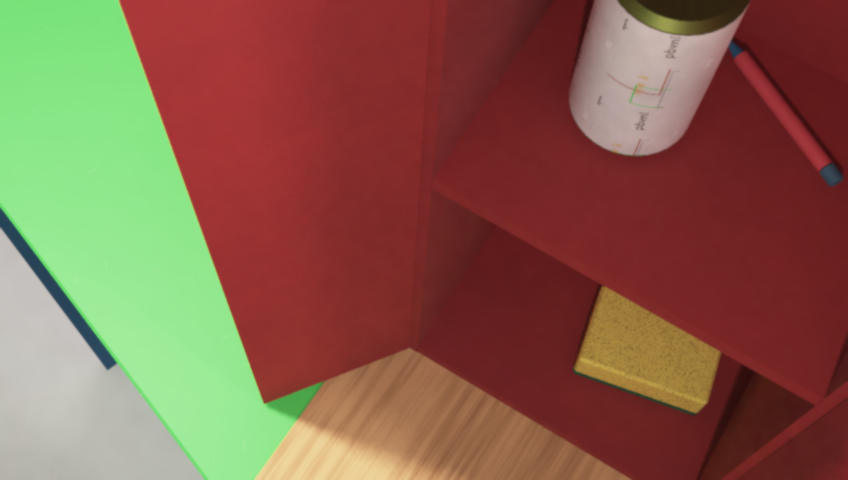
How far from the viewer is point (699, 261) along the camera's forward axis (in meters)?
0.59

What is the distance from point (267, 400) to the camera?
84.4cm

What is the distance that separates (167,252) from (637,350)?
363 millimetres

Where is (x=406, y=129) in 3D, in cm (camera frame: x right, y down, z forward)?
(-0.8, -5.2, 55.1)

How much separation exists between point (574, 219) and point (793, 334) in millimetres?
122

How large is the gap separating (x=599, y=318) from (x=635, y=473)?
113mm

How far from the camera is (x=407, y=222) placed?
2.141 ft

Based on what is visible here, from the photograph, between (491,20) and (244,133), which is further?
(491,20)

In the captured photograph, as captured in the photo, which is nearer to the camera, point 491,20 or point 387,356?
point 491,20

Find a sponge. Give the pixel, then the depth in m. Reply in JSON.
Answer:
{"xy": [645, 355], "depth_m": 0.828}

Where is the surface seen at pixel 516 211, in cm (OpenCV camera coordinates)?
(4.7, -1.5, 59.7)

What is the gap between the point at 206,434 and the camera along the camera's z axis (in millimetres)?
844

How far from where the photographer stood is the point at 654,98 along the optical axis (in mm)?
552

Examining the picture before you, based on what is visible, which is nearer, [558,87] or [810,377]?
[810,377]

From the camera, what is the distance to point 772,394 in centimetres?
72.3

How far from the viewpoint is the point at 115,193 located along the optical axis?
0.92 metres

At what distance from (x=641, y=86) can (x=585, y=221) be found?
83 mm

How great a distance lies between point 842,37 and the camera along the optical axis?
1.991 feet
